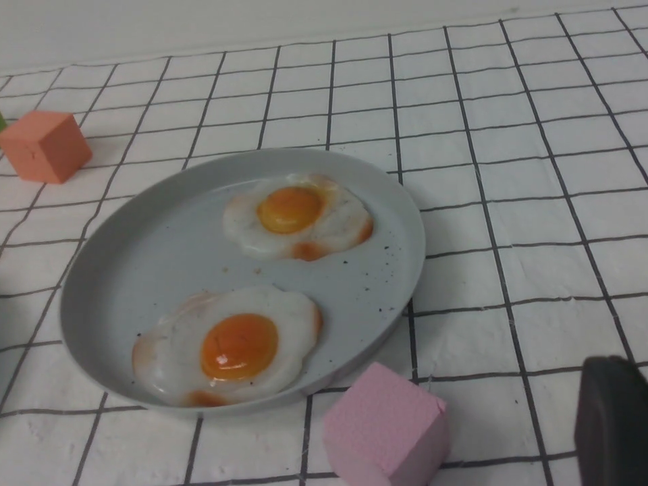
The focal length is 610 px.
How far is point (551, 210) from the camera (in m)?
0.34
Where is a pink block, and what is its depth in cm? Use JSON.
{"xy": [387, 426], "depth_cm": 21.1}
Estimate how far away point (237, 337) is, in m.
0.28
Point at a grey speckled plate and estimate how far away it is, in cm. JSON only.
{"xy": [151, 256], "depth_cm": 35.1}
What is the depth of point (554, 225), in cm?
33.5
